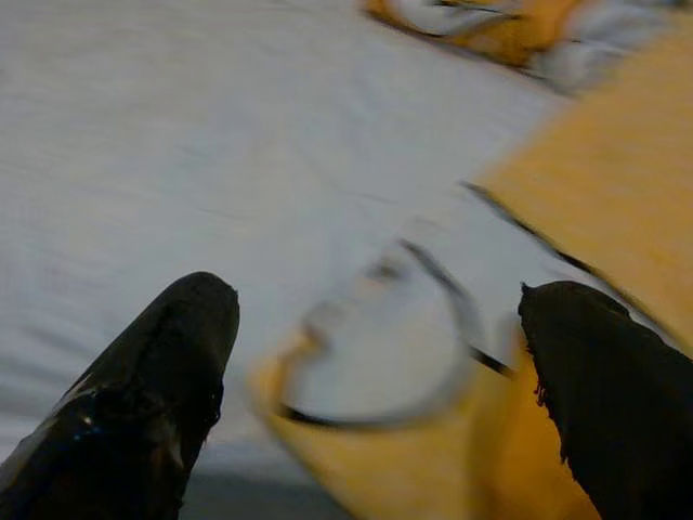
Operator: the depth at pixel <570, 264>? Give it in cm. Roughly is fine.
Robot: 26cm
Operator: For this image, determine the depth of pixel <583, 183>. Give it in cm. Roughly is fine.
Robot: 30cm
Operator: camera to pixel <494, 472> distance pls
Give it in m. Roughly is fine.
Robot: 0.21m
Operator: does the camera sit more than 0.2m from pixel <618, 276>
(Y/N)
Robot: Y
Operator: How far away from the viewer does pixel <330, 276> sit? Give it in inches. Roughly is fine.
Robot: 11in
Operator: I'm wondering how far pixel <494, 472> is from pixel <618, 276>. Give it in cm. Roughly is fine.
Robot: 13cm
